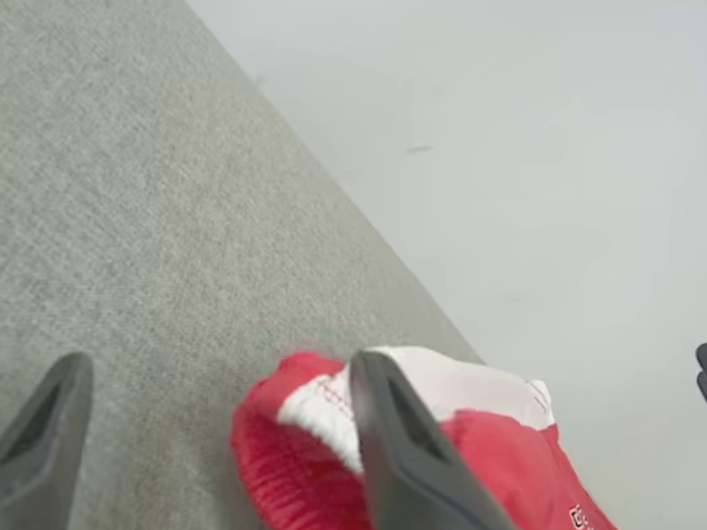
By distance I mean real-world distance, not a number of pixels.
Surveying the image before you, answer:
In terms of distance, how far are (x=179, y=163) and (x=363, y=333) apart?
86 millimetres

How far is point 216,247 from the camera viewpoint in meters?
0.164

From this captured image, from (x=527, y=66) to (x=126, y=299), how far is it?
405 millimetres

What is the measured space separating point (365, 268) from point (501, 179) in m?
0.296

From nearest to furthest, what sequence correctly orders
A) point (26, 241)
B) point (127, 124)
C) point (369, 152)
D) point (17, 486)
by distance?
point (17, 486), point (26, 241), point (127, 124), point (369, 152)

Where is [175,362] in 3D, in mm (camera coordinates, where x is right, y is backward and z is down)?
(-36, -130, 20)

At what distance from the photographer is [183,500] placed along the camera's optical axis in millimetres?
116

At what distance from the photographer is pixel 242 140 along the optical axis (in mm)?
209

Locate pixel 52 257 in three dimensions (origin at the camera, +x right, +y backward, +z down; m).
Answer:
(-0.054, -0.114, -0.002)

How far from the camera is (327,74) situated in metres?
0.473

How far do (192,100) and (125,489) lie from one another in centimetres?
12.1

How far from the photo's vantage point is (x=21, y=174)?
0.380ft

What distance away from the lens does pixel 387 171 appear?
0.517 meters

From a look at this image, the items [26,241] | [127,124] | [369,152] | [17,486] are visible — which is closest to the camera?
[17,486]

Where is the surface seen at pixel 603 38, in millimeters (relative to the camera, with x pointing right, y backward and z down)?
(153, -466, -142)

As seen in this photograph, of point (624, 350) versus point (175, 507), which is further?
point (624, 350)

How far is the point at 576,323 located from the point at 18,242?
1.808 ft

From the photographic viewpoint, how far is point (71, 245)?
119 mm

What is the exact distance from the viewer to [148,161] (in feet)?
0.508

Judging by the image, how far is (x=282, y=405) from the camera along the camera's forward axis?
0.380ft

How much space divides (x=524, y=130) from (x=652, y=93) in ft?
0.264

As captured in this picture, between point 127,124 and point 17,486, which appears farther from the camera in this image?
point 127,124

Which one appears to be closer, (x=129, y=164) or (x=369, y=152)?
(x=129, y=164)
